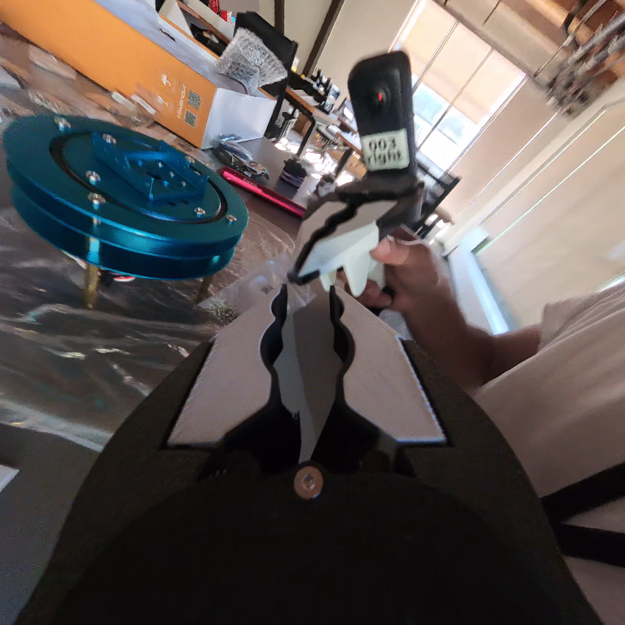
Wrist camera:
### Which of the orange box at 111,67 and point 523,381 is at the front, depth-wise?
Point 523,381

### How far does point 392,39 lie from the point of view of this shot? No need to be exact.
4.7 m

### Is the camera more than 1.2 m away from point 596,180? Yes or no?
Yes

